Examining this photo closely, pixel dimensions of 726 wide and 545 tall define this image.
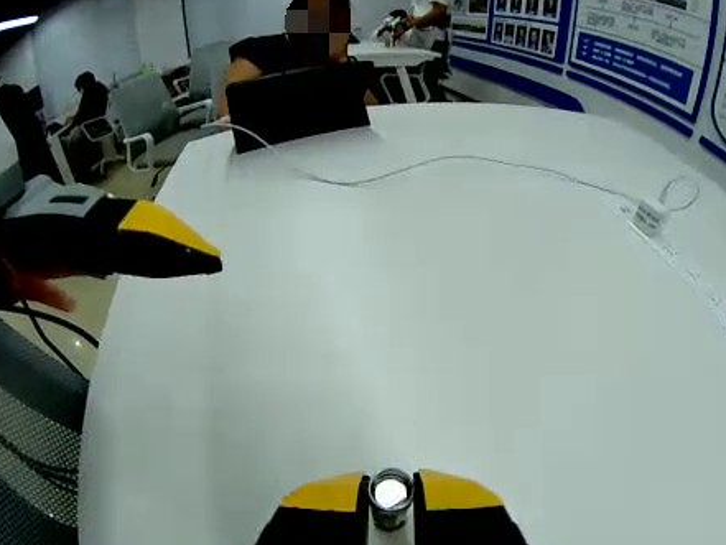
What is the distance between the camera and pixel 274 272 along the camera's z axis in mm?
282

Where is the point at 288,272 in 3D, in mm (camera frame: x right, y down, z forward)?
(-61, -1, 281)

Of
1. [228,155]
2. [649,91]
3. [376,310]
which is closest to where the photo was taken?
[376,310]

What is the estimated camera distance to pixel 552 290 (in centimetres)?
25.0

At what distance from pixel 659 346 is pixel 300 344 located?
0.915 ft

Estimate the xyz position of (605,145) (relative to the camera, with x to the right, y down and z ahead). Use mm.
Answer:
(485, -279, 552)

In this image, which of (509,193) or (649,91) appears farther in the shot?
(649,91)

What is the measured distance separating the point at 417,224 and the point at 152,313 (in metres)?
0.253

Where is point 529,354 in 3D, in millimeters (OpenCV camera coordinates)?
(110, 53, 206)

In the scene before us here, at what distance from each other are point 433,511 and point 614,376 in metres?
0.194

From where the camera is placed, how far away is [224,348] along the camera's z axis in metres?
0.225

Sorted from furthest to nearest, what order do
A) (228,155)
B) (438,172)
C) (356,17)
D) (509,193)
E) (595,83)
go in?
(356,17)
(595,83)
(228,155)
(438,172)
(509,193)

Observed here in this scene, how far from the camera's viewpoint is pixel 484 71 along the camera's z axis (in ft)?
10.551

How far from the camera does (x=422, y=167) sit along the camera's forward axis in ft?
1.390

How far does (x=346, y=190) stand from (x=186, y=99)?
2.708 meters

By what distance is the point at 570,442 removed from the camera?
0.513ft

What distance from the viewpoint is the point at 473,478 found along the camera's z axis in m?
0.150

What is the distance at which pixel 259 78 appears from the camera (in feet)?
1.384

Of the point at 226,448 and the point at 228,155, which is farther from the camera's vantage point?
the point at 228,155

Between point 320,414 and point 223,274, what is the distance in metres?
0.161

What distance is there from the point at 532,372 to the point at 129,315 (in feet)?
1.062

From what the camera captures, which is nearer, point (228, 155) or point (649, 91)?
point (228, 155)

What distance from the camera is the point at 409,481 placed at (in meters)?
0.107
